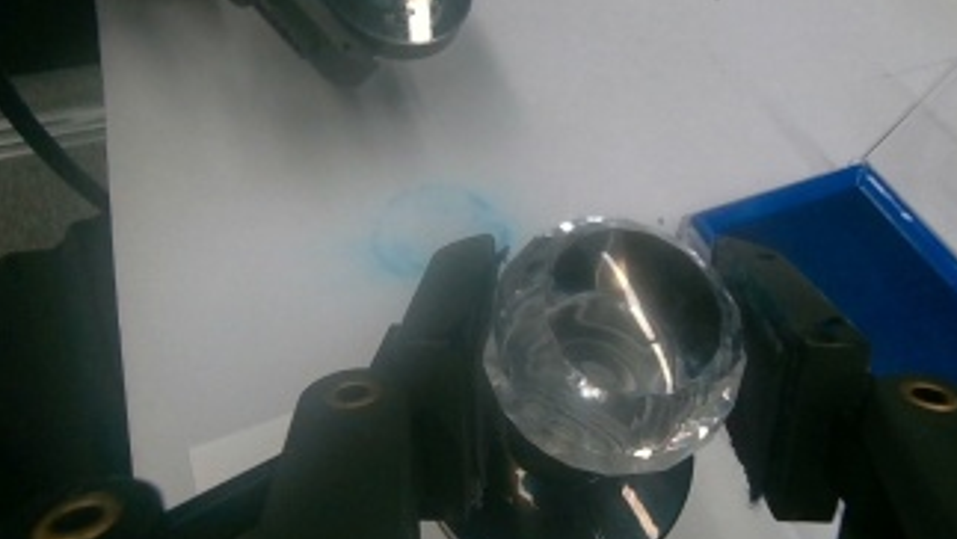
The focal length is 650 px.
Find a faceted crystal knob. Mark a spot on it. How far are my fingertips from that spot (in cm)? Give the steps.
Where the fingertips would meet: at (600, 309), depth ≈ 11.2 cm
Faceted crystal knob: at (614, 347), depth ≈ 8.8 cm
Forward = object depth - fingertip depth = 8.8 - 11.2 = -2.4 cm
Right of the fingertips ≈ 0.0 cm
Down from the fingertips ≈ 0.4 cm
Straight-line distance = √(forward² + right² + down²) = √((-2.4)² + 0.0² + 0.4²) = 2.4 cm
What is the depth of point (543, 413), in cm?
8.4
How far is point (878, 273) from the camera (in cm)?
22.6
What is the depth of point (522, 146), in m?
0.264
